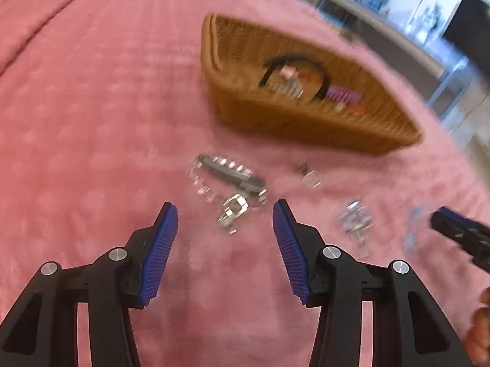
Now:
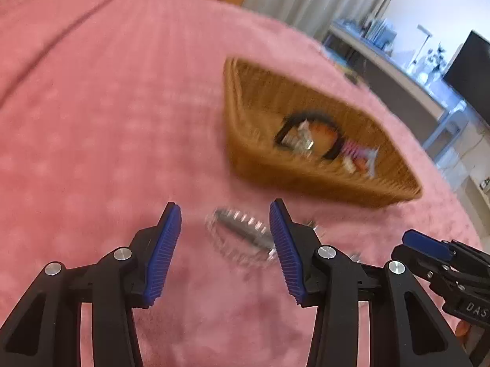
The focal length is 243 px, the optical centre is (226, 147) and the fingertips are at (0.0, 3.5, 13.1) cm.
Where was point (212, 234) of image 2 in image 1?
[195, 180]
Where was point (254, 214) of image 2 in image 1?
[240, 161]
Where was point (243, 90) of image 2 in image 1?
[225, 44]
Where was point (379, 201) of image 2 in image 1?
[378, 147]
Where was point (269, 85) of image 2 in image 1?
[253, 38]
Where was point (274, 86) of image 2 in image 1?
[258, 39]
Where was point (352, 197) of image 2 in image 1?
[348, 143]
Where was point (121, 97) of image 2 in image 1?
[105, 64]
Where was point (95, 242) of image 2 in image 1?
[78, 196]
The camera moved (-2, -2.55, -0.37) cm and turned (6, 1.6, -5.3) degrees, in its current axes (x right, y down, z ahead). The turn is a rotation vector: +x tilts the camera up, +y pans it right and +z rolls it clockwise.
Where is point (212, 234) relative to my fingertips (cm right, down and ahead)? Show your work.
In image 1: (195, 180)
Lens distortion: too large to triangulate
Estimated depth ≈ 17.6 cm
Right of the camera ≈ -1.0 cm
Down from the camera ≈ 6.6 cm
From the fingertips = (right, down, depth) − fingertips = (-1.0, 6.6, 17.6) − (0.0, 3.5, 13.1) = (-1.0, 3.1, 4.5) cm
Is that point where the fingertips would close? no
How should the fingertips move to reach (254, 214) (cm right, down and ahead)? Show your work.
In image 1: (240, 161)
Lens distortion: too large to triangulate
Estimated depth ≈ 20.6 cm
Right of the camera ≈ 2.4 cm
Down from the camera ≈ 5.9 cm
From the fingertips = (right, down, depth) − fingertips = (2.4, 5.9, 20.6) − (0.0, 3.5, 13.1) = (2.4, 2.4, 7.5) cm
Is that point where the fingertips would close? no
